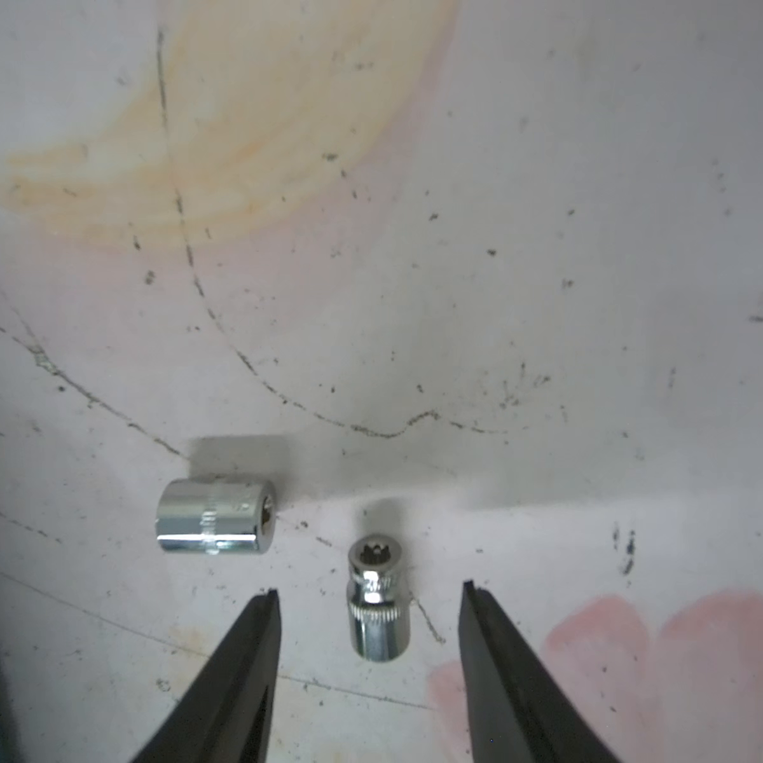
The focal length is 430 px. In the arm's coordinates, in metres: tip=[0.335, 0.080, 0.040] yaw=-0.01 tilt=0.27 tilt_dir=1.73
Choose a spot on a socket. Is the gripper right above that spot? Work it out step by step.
Socket: pixel (374, 608)
Going straight down, the gripper lands at: (369, 576)
Error right in the image ~ 0.001 m
Error up in the image ~ -0.008 m
Image right, in the arm's axes = (cos(yaw), sin(yaw)) = (cos(-0.01), sin(-0.01)) = (1.000, -0.010)
Image up, in the arm's axes = (-sin(yaw), cos(yaw)) = (0.010, 1.000)
Move = error right * image right + error up * image up = 0.001 * (1.000, -0.010) + (-0.008) * (0.010, 1.000) = (0.001, -0.008) m
Target = tip + move = (0.335, 0.080) + (0.001, -0.008) = (0.336, 0.072) m
Length of the move = sqrt(0.001**2 + (-0.008)**2) = 0.008 m
Lined up (within 0.02 m)? 0.008 < 0.02, so yes
